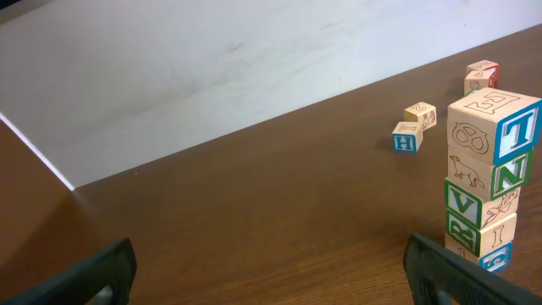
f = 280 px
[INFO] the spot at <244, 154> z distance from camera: 53.6 centimeters
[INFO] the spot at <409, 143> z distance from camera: 36.6 centimeters
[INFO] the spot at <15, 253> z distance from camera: 53.0 centimeters
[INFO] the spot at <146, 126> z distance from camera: 63.2 centimeters
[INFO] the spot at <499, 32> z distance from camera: 56.5 centimeters
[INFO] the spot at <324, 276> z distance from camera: 26.8 centimeters
